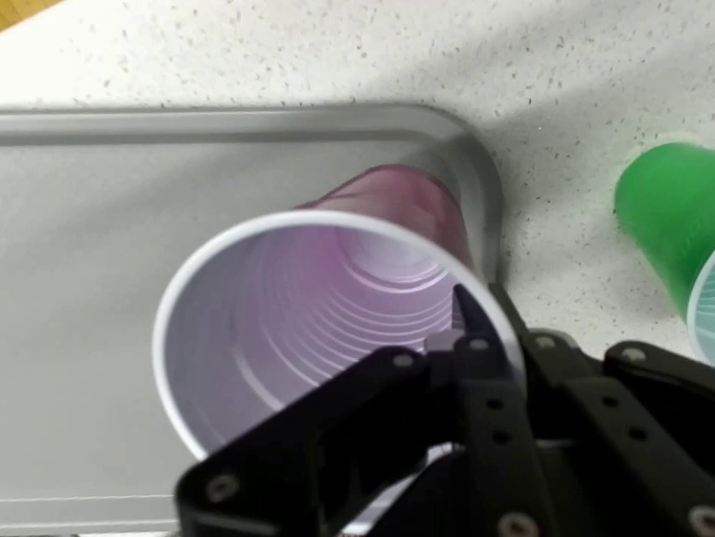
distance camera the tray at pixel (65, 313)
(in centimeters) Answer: I'd estimate 34.6 cm.
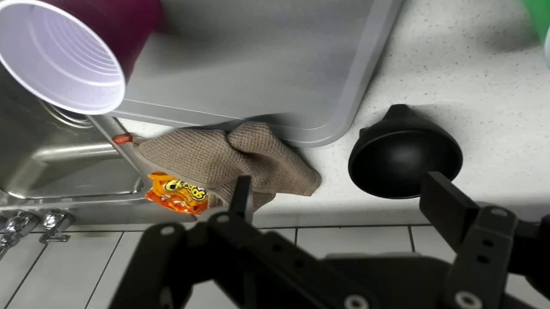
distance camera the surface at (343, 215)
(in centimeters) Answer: I'd estimate 55.3 cm.
